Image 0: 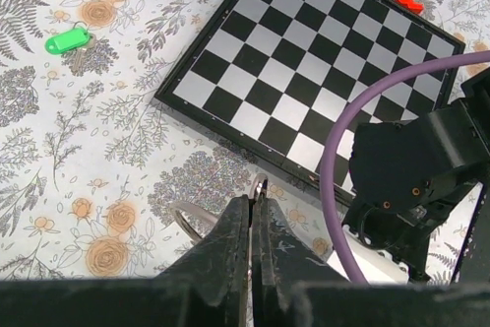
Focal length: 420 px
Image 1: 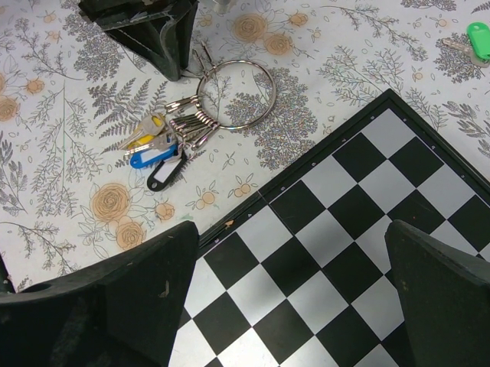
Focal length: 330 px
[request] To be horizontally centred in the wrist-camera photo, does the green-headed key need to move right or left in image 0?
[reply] right
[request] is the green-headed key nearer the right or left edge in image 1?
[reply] right
